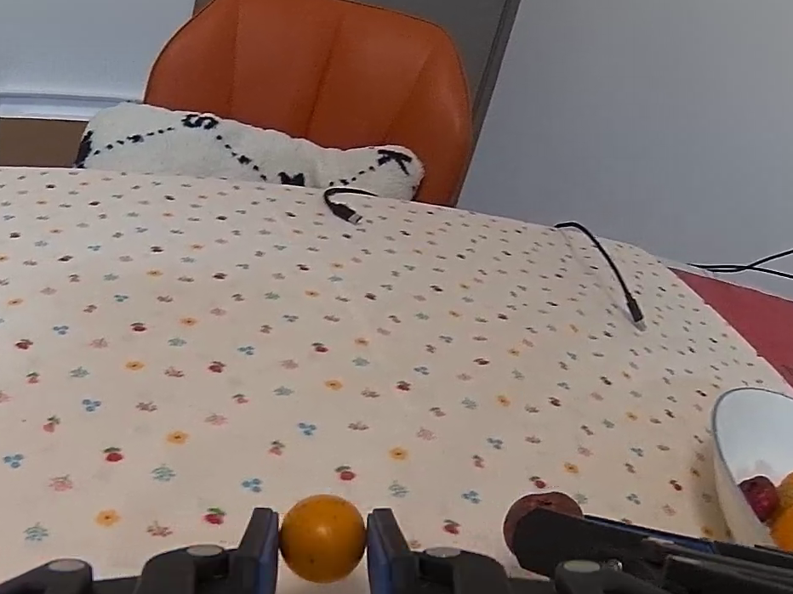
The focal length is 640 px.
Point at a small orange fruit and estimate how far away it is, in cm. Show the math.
Position in the image: (326, 537)
Edge pixels: (323, 494), (323, 583)
Apparent size = 583 - 494 = 89 px
Actual size ~ 2.2 cm
Depth = focal length * actual size / apparent size = 640 * 2.2 / 89 = 15.8 cm
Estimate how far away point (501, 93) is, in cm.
165.5
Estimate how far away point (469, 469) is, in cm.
26.3
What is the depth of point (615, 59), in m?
1.22
